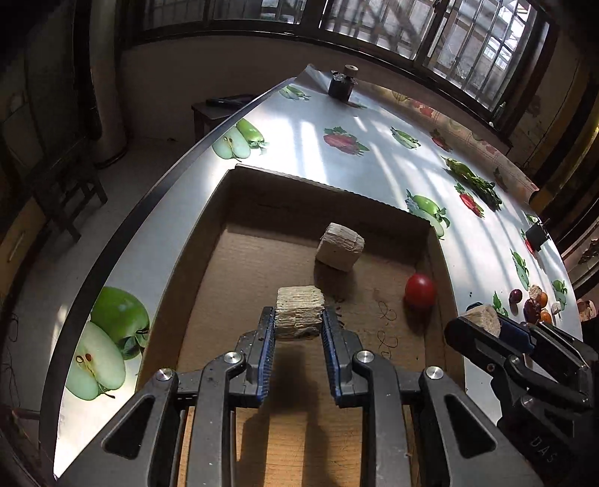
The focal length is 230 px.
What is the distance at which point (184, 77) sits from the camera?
961mm

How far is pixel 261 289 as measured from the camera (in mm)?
165

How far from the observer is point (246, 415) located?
0.114 meters

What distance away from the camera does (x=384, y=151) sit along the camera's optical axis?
341 mm

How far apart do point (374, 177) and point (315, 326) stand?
244 mm

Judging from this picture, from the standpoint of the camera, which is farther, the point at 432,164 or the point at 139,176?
the point at 139,176

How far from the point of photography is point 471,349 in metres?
0.088

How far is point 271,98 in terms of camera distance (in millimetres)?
329

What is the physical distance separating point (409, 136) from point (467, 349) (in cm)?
49.3

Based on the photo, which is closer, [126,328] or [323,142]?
[126,328]

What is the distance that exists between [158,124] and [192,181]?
1639mm

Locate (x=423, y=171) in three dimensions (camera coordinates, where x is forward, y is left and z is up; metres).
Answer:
(0.341, -0.218, 0.140)

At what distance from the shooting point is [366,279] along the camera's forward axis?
189 millimetres

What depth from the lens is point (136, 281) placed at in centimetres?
13.3

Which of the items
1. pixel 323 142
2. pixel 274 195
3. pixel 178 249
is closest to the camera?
pixel 178 249

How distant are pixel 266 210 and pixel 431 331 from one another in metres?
0.184

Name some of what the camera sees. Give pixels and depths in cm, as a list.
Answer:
- layered beige block (300, 311): 11.0 cm
- cardboard box (210, 232): 16.5 cm

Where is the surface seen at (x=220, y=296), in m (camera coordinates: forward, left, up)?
(0.156, 0.056, -0.031)
